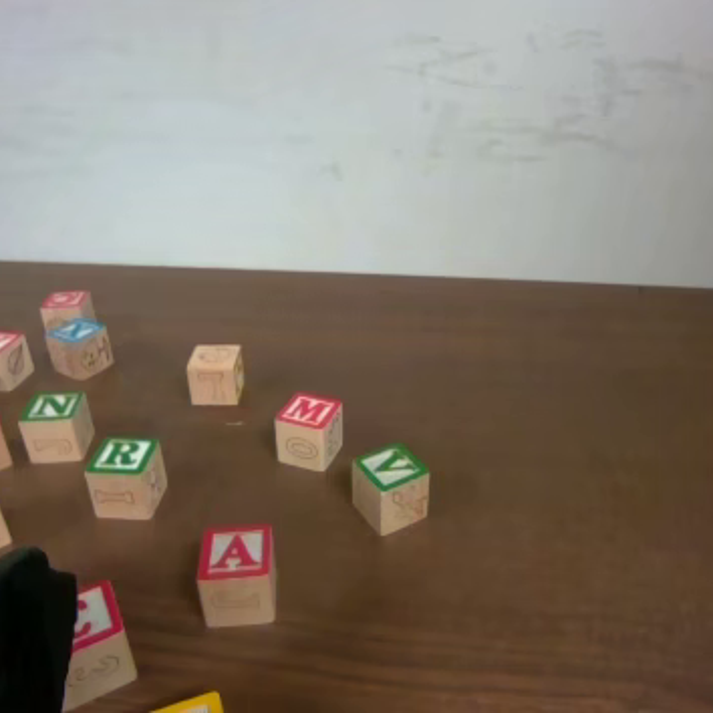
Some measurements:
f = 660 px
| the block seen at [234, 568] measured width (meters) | 0.032 |
